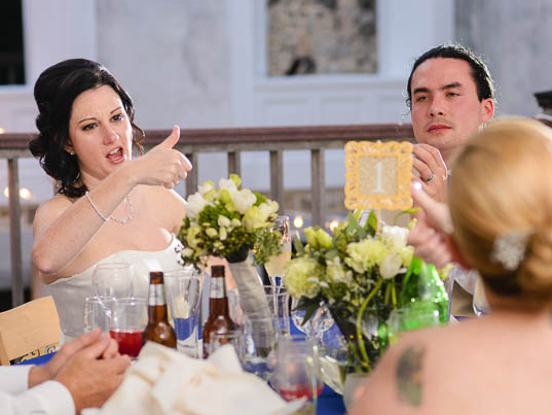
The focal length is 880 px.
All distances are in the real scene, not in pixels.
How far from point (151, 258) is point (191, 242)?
0.97 meters

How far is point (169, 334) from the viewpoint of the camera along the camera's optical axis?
73.7 inches

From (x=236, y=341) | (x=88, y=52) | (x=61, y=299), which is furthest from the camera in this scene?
(x=88, y=52)

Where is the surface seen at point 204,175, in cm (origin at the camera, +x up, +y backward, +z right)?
(25, -691, -56)

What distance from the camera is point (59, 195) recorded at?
2811 millimetres

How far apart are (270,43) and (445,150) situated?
18.5ft

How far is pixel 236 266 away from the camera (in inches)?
74.0

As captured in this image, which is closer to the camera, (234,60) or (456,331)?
(456,331)

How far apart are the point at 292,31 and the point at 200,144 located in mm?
4978

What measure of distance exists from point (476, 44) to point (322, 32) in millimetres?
1463

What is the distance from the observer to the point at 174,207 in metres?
2.98

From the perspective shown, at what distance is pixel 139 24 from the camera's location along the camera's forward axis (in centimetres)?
684

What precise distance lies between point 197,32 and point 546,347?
241 inches

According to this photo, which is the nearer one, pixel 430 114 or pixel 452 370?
pixel 452 370

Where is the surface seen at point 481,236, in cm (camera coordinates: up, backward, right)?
(-4, -109, 25)

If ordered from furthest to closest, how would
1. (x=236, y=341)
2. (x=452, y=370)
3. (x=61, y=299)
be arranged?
(x=61, y=299)
(x=236, y=341)
(x=452, y=370)

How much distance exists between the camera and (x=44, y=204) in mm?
2720

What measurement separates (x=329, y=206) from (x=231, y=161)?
4168mm

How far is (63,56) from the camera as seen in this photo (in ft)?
22.6

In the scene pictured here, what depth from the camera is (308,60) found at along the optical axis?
28.0 ft

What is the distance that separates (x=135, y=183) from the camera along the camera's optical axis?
241 cm

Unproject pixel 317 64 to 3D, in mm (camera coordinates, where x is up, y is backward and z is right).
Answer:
(1379, -8554, 397)

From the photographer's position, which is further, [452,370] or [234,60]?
[234,60]
